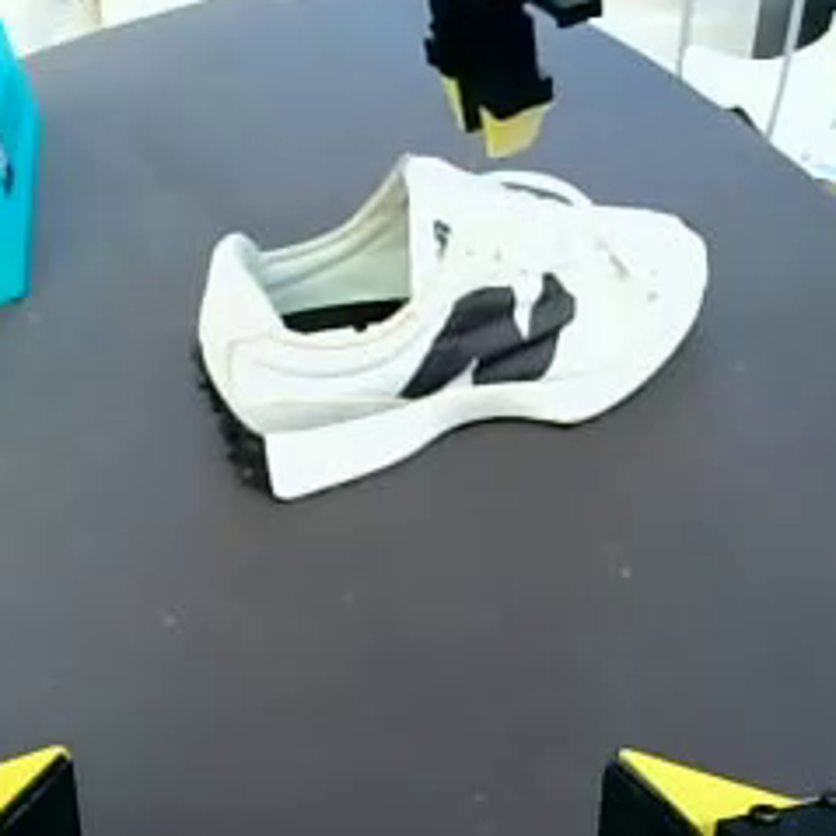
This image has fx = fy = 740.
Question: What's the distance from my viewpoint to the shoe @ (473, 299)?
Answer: 12.5 inches

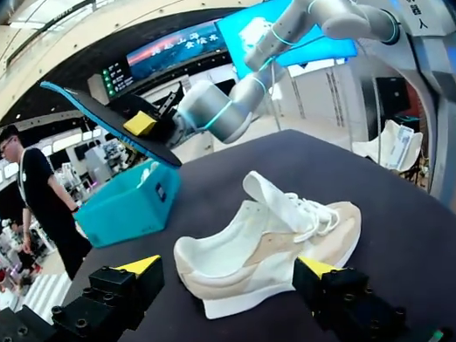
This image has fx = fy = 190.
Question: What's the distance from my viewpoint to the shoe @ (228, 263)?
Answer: 8.9 inches

